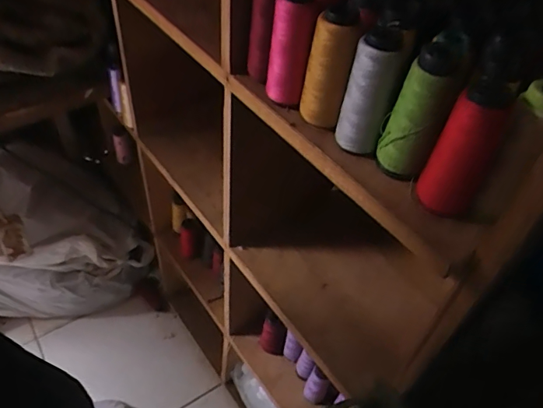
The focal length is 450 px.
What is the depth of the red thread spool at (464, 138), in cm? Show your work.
Endpoints: (498, 80), (434, 212)
Physical size ≈ 11.6 cm
Size in the image = √((498 - 434)² + (212 - 80)²) = 147 px
Distance from the camera = focal length · physical size / size in the image = 450 · 11.6 / 147 = 35.5 cm
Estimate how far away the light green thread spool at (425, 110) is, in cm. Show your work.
Endpoints: (449, 45), (393, 175)
Physical size ≈ 11.7 cm
Size in the image = √((449 - 393)² + (175 - 45)²) = 142 px
Distance from the camera = focal length · physical size / size in the image = 450 · 11.7 / 142 = 37.1 cm
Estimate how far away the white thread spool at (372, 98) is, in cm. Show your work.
Endpoints: (388, 26), (354, 153)
Physical size ≈ 11.5 cm
Size in the image = √((388 - 354)² + (153 - 26)²) = 131 px
Distance from the camera = focal length · physical size / size in the image = 450 · 11.5 / 131 = 39.5 cm
